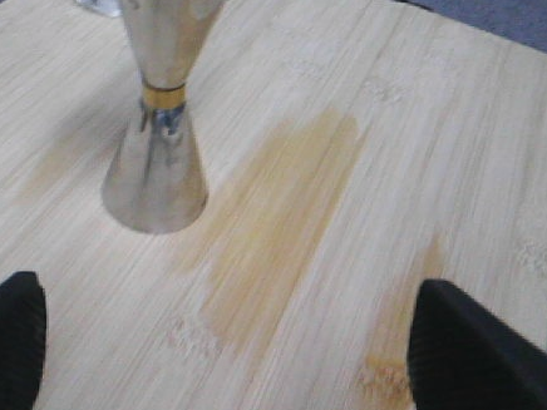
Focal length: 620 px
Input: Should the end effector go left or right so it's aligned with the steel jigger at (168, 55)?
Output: left
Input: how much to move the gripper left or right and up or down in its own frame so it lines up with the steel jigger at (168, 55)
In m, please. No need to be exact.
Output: 0.02 to the left, 0.03 up
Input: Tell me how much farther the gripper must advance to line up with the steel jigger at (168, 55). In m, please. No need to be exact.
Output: 0.08
